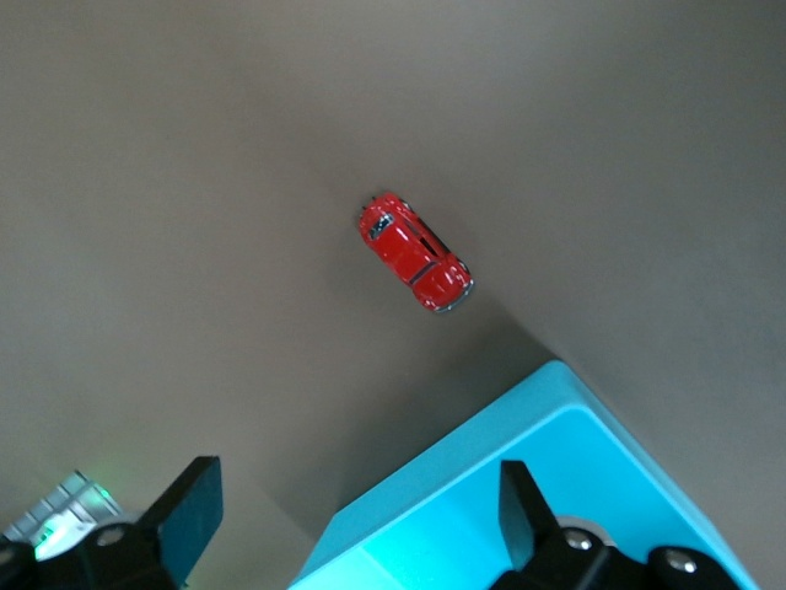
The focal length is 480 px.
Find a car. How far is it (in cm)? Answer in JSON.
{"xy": [394, 232], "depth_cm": 37.9}
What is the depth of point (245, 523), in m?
0.52
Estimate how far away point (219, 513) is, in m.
0.15
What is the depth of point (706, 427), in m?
0.41
